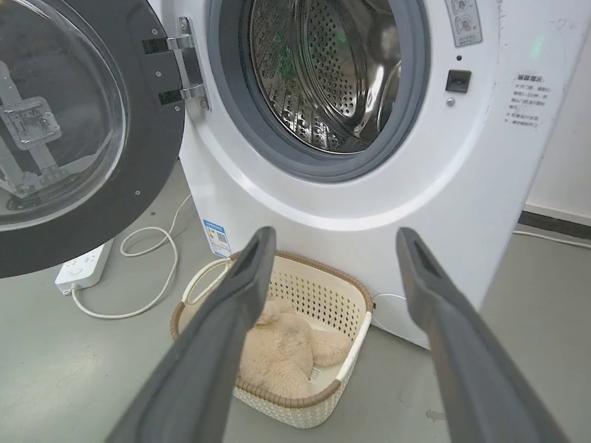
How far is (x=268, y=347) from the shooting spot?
490mm

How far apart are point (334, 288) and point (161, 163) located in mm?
374

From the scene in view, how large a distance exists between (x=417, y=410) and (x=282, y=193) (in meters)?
0.44

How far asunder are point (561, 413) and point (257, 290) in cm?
64.3

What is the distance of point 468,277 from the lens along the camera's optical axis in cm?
39.6

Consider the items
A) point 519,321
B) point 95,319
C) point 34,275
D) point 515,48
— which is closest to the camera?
point 515,48

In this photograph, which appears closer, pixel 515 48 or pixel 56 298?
pixel 515 48

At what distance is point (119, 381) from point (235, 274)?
0.66 m

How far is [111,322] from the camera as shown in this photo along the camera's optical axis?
0.71 meters

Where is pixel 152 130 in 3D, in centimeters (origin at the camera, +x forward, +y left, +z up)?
(50.7, 22.7, 14.7)

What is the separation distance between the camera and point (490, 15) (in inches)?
9.87

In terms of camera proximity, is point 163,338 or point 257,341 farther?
point 163,338

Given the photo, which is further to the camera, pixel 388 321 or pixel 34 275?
pixel 34 275

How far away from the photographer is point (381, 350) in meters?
0.58

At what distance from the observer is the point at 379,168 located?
413 mm

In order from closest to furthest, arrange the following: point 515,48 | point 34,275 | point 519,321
point 515,48
point 519,321
point 34,275

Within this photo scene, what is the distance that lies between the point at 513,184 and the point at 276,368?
1.347ft

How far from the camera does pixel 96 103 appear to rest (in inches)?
17.46

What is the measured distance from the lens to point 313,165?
485 millimetres

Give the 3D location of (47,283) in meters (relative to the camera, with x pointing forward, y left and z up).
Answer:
(0.844, 0.648, -0.164)

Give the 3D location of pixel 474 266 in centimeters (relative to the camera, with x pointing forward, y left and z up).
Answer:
(38.1, -23.8, -6.0)

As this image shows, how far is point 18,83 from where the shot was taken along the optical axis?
0.38 metres

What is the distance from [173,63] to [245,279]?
50.7 cm
